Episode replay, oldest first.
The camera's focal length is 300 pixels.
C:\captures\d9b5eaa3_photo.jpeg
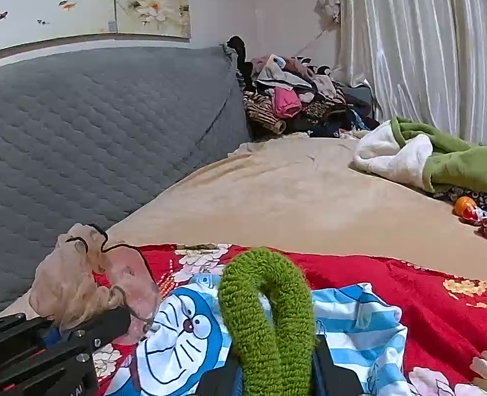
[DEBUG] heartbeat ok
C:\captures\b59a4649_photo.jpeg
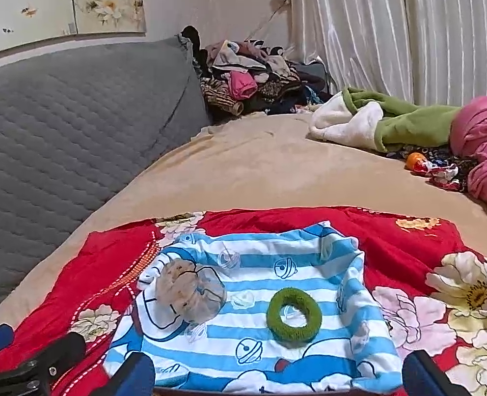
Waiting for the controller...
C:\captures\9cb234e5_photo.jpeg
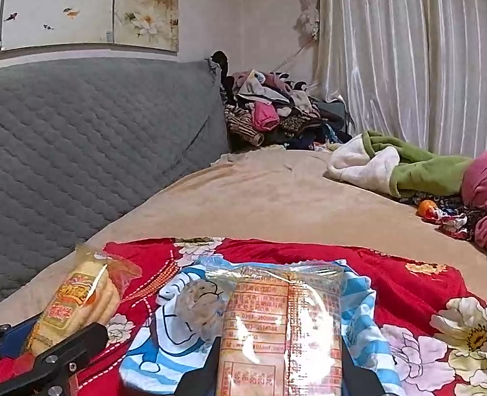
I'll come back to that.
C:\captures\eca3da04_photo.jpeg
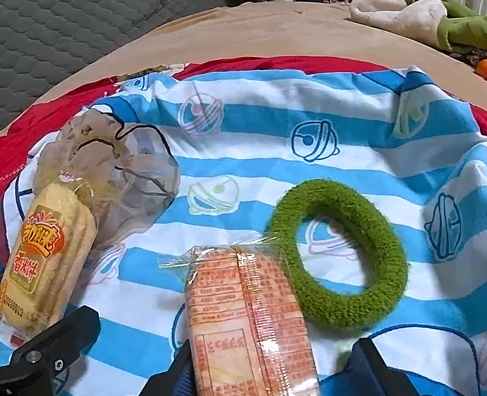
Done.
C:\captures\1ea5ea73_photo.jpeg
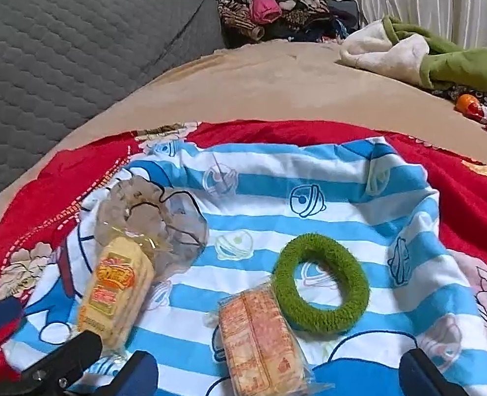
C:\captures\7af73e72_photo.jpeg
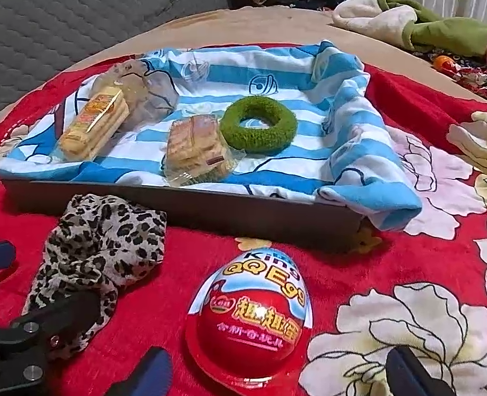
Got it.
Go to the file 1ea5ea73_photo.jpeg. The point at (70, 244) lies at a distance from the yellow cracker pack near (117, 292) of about 0.09 m.
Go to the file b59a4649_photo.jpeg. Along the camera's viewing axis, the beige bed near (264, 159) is 0.97 m out.
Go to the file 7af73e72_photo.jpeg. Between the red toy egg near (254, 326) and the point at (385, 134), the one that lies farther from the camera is the point at (385, 134).
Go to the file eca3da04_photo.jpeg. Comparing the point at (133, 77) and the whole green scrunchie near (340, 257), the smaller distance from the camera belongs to the whole green scrunchie near (340, 257).
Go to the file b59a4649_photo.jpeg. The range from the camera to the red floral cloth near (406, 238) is 0.41 m.
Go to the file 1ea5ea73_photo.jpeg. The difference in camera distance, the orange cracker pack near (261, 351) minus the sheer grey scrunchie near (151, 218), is -0.09 m.
